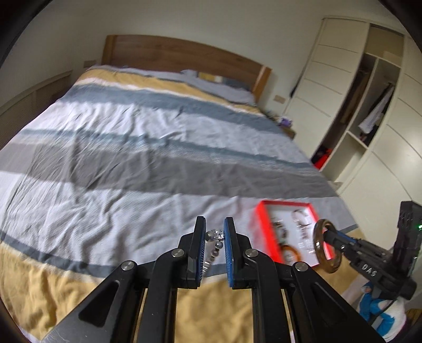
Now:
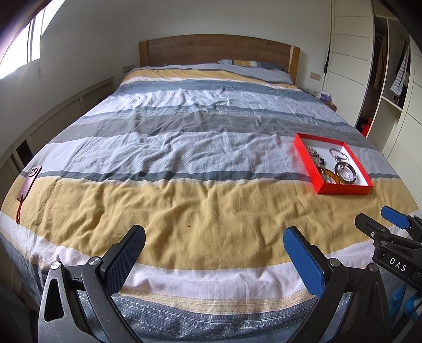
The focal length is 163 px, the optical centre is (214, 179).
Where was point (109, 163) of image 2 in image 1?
[44, 237]
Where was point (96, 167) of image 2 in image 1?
[32, 238]
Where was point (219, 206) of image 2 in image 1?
[176, 317]
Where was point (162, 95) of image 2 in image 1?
[111, 111]
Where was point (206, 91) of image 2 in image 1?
[161, 111]
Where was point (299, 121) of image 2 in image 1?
[262, 167]
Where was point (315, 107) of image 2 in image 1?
[277, 141]
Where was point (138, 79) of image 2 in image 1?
[93, 81]
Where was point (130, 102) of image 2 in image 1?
[74, 117]
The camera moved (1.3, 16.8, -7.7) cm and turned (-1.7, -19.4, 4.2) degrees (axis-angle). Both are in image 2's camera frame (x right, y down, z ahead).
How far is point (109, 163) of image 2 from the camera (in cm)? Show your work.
Same point in image 1: (44, 237)
Lens distortion: too large to triangulate
Estimated depth ≈ 35.0 cm
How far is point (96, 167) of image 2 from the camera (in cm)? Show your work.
Same point in image 1: (32, 238)
Lens distortion: too large to triangulate
Estimated depth ≈ 33.8 cm
